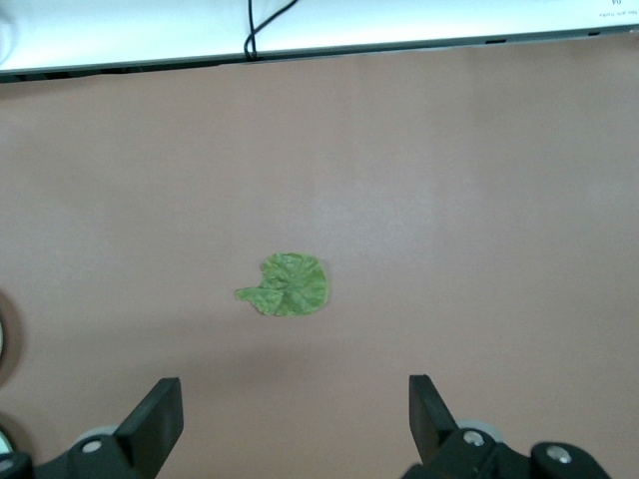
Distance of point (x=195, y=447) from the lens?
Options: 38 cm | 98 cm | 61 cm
61 cm

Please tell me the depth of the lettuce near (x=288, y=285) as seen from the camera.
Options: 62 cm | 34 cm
62 cm

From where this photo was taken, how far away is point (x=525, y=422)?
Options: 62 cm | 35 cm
62 cm

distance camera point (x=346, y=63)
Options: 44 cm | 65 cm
65 cm

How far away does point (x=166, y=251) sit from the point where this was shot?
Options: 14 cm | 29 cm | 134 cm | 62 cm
62 cm

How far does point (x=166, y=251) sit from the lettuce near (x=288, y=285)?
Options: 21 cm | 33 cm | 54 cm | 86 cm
21 cm

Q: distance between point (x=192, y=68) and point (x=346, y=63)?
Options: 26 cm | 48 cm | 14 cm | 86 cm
26 cm

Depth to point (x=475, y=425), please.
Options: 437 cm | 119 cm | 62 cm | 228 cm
62 cm

